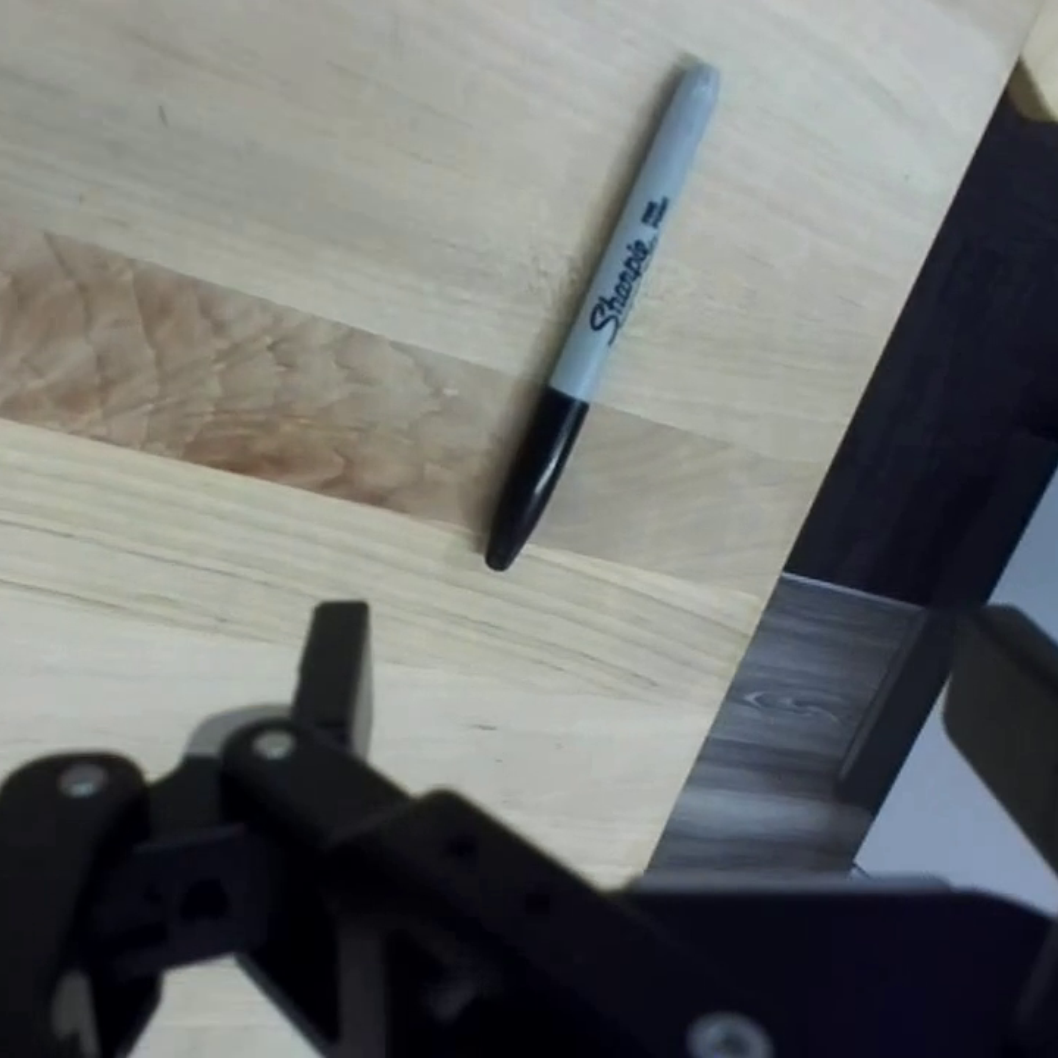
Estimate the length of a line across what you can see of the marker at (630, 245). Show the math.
Physical size ~ 13.6 cm
Endpoints: (493, 567), (708, 66)
Apparent size = sqrt((708 - 493)**2 + (567 - 66)**2) = 545 px
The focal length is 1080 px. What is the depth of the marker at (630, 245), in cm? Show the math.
Depth = focal length * physical size / apparent size = 1080 * 13.6 / 545 = 27.0 cm
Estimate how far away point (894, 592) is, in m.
1.575
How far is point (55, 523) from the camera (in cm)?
25.2
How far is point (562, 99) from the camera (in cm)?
25.8
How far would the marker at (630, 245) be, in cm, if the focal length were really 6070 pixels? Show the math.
Depth = focal length * physical size / apparent size = 6070 * 13.6 / 545 = 151.5 cm
